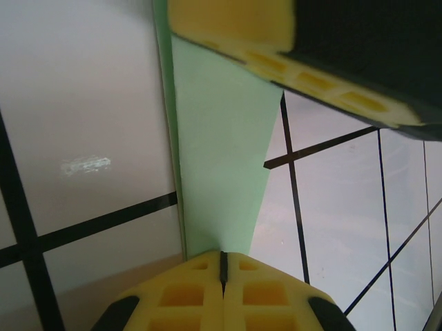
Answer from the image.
Would the tool's pointing direction hit within 10 mm of the green paper at pixel x=221, y=159? Reply YES or NO.
Answer: NO
Give me the range from the camera to the green paper at pixel x=221, y=159. No need to be exact.
Answer: approximately 98 mm
